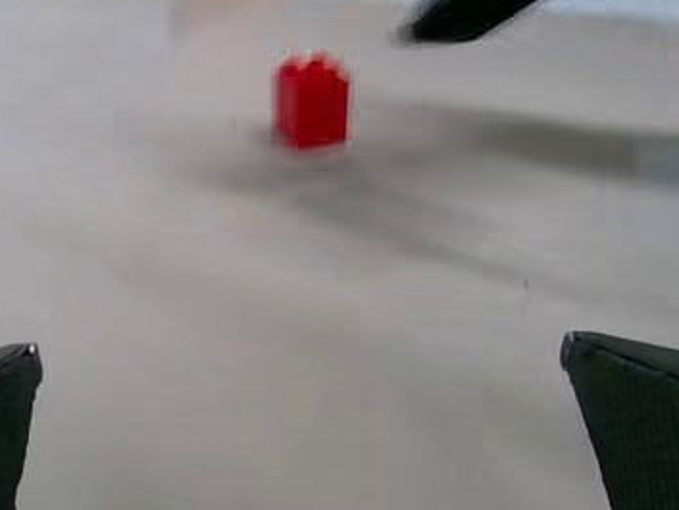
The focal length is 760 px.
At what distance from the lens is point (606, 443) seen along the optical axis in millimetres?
95

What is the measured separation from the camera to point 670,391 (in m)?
0.083

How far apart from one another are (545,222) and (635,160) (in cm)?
8.9

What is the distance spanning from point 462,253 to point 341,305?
63 millimetres

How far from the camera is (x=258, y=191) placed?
361 millimetres

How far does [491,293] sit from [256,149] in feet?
0.532

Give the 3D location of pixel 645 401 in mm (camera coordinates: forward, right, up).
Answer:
(87, 34, -16)

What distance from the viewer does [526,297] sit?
0.293 metres

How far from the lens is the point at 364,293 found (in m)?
0.291

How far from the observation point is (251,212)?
0.342 meters

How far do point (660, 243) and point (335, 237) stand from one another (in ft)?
0.440

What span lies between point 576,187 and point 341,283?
0.462ft

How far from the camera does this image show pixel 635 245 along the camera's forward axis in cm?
33.1

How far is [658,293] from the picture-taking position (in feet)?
0.989

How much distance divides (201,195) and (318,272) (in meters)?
0.085

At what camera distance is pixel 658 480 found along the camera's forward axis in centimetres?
8.3

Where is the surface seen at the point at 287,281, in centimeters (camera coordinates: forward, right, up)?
(29.5, -2.1, -1.1)

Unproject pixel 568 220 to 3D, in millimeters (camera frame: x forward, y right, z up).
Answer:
(347, 98, 14)
